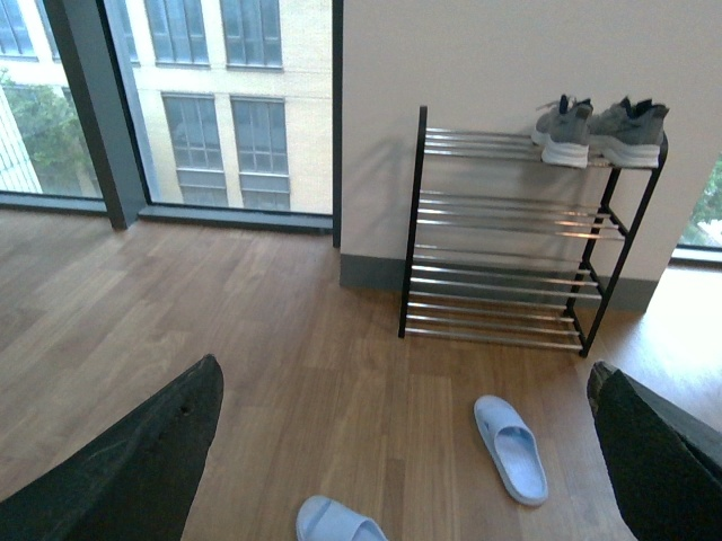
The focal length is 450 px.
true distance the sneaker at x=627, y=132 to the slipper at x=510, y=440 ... 61.4 centimetres
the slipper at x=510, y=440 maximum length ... 22.1 centimetres
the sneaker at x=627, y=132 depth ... 79.2 centimetres
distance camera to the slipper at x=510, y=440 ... 88.5 centimetres
